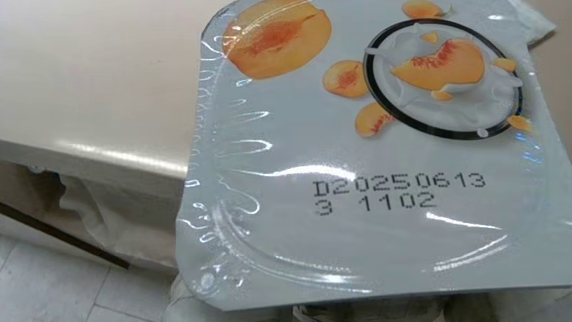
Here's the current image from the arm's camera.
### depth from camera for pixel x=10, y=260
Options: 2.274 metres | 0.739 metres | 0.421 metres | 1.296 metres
1.296 metres

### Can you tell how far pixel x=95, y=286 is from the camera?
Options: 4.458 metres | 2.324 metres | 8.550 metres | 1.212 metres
1.212 metres

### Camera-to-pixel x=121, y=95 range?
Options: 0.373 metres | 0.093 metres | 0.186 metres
0.373 metres

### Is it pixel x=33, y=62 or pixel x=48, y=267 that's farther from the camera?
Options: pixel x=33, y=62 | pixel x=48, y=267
pixel x=48, y=267

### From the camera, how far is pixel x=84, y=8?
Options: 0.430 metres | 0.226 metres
0.430 metres

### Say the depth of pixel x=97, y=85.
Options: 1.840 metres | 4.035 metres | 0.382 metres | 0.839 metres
0.382 metres

